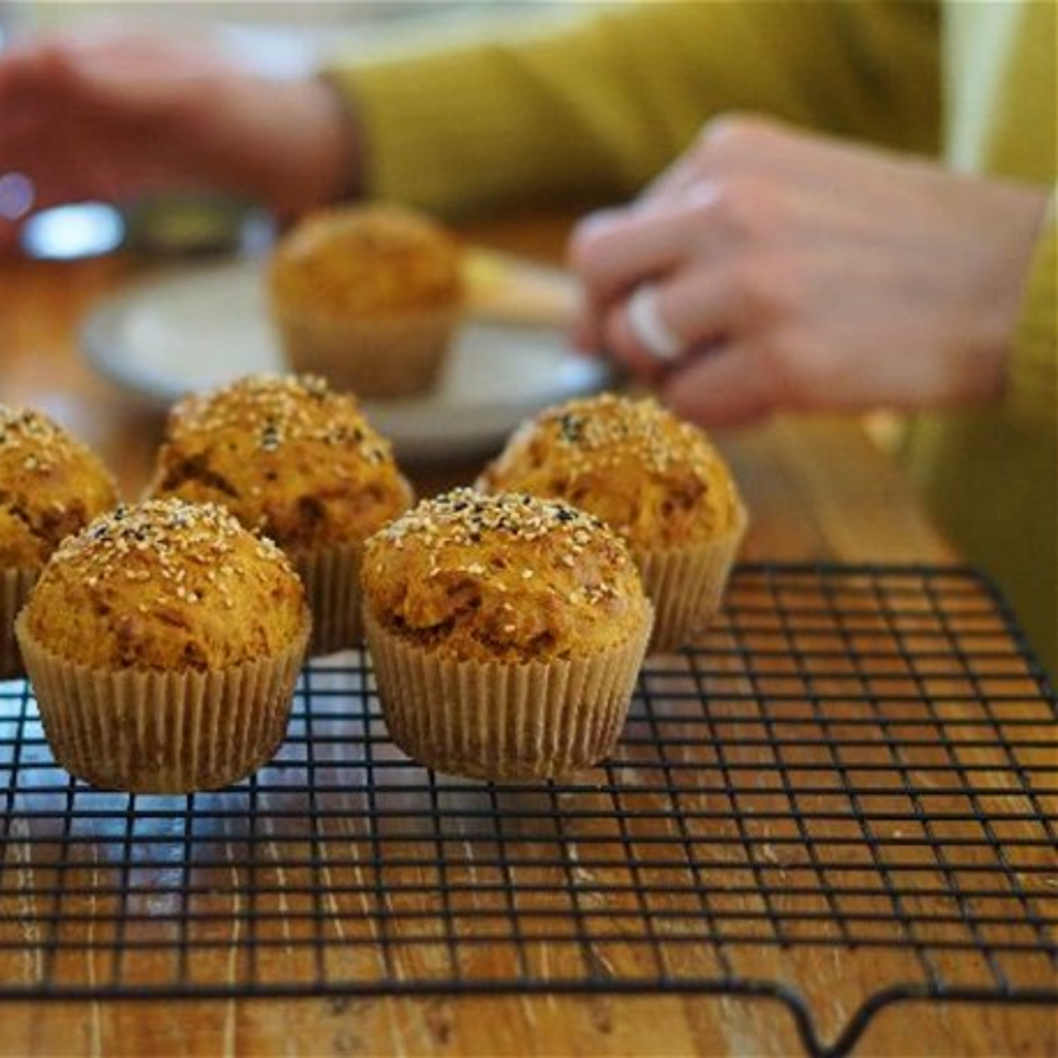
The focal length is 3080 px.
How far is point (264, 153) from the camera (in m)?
1.190
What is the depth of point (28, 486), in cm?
82.4
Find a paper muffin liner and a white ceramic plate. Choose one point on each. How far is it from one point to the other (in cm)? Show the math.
Paper muffin liner: at (162, 719), depth ~ 76.1 cm
White ceramic plate: at (243, 338), depth ~ 109.8 cm
Offset in the image plane ~ 11.6 cm
Depth offset = 109.8 - 76.1 = 33.7 cm
Total distance = sqrt(offset in the image plane**2 + depth offset**2) = sqrt(11.6**2 + 33.7**2) = 35.6 cm
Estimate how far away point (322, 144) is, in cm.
120.0
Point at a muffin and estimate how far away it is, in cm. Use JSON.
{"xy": [504, 634], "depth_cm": 76.8}
